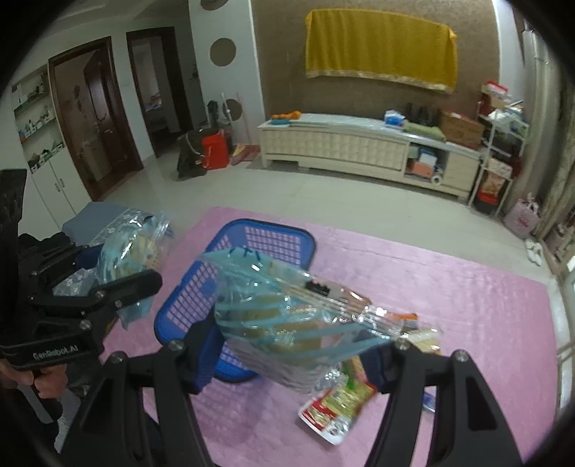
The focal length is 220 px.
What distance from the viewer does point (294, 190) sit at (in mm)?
1423

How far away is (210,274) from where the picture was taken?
0.367 metres

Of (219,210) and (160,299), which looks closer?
(160,299)

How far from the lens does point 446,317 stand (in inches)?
12.86

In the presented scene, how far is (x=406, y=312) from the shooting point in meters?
0.351

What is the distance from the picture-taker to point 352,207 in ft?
4.137

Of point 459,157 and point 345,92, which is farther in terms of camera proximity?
point 345,92

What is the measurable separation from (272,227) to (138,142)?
2.699m

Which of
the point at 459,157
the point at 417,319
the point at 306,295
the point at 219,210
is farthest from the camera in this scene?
the point at 459,157

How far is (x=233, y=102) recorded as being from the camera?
1635 mm

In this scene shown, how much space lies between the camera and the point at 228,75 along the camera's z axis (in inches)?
57.23

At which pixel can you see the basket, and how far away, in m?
(273,241), 0.381 m

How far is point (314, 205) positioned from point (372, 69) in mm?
1090

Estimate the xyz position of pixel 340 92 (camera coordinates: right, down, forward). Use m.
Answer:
(0.399, -1.166, 1.357)

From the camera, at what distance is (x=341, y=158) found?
1432 mm

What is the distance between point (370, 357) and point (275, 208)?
126.2 centimetres

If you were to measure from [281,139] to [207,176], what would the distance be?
2.345ft

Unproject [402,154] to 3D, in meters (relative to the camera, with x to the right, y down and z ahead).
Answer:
(0.755, -0.601, 1.234)

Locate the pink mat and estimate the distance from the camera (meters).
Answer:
(467,323), 0.304 meters
